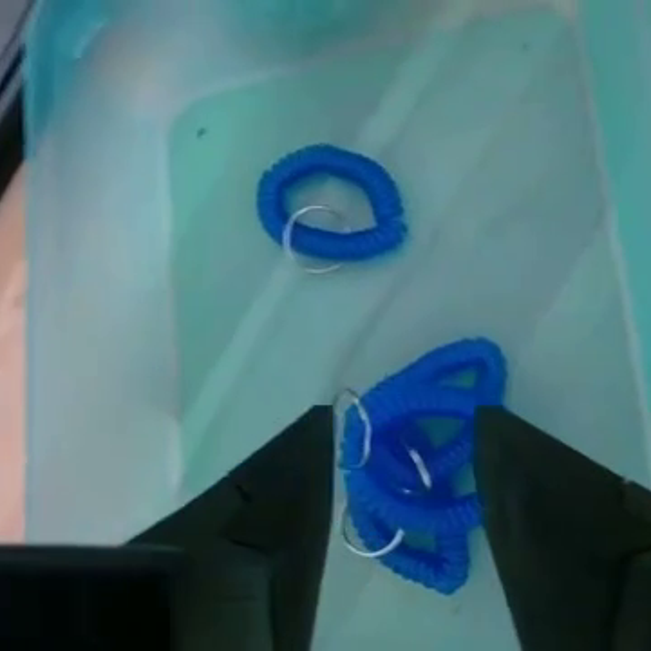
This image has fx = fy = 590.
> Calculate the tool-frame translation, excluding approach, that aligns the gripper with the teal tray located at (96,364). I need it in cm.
9.6 cm left, then 2.7 cm down
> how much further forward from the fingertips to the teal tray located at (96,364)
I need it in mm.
96 mm
